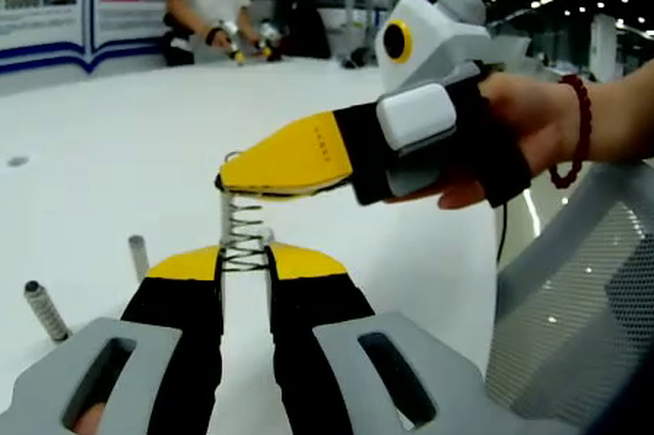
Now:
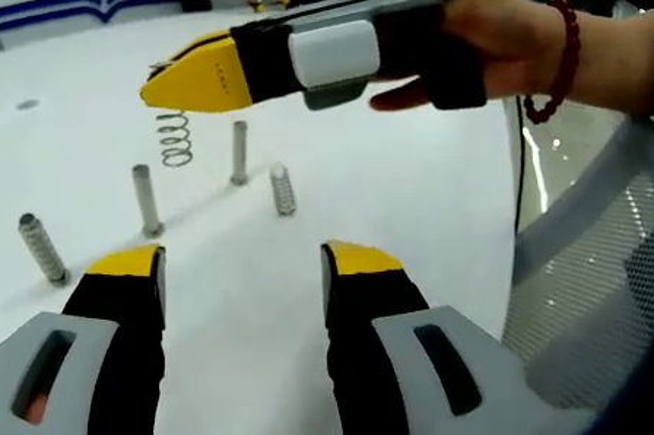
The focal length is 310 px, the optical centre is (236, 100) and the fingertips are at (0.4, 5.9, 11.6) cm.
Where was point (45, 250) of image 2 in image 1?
[50, 313]
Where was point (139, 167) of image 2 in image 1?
[135, 237]
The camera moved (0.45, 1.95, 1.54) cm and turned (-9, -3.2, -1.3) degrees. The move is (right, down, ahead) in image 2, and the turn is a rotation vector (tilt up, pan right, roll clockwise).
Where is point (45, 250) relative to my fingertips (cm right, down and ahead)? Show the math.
In image 1: (50, 313)
Lens distortion: too large to triangulate
Depth by eye ≈ 14.3 cm
Right of the camera ≈ -11.4 cm
Down from the camera ≈ 8.9 cm
Offset = (right, down, depth) − fingertips = (-11.4, 8.9, 14.3) − (0.4, 5.9, 11.6) = (-11.8, 3.0, 2.7) cm
If I closed now, would that point be between the fingertips? no
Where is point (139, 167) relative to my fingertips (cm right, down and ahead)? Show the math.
In image 1: (135, 237)
Lens distortion: too large to triangulate
Depth by eye ≈ 19.3 cm
Right of the camera ≈ -6.4 cm
Down from the camera ≈ 4.4 cm
Offset = (right, down, depth) − fingertips = (-6.4, 4.4, 19.3) − (0.4, 5.9, 11.6) = (-6.8, -1.5, 7.7) cm
If I closed now, would that point be between the fingertips? no
